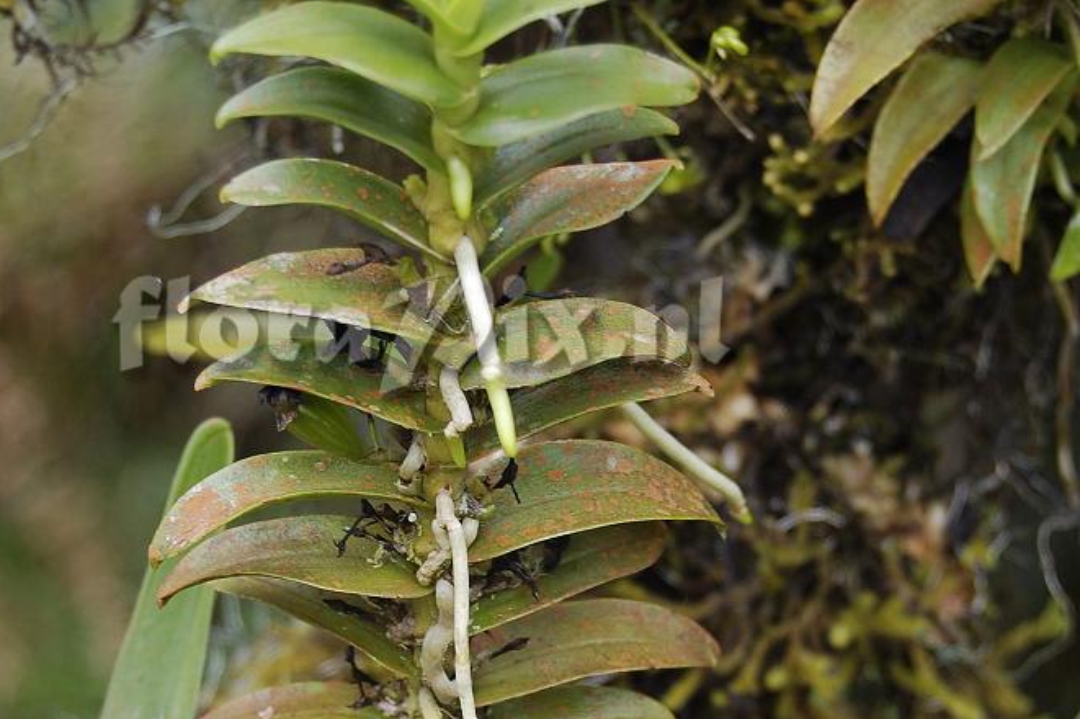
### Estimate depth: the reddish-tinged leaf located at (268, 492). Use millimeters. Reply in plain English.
From the lens, the reddish-tinged leaf located at (268, 492) is about 292 mm away.

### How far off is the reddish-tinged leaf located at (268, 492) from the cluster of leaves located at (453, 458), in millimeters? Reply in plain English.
The distance from the cluster of leaves located at (453, 458) to the reddish-tinged leaf located at (268, 492) is 30 mm.

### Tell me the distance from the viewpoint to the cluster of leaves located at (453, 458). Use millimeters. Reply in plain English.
From the viewpoint of this photo, the cluster of leaves located at (453, 458) is 300 mm away.

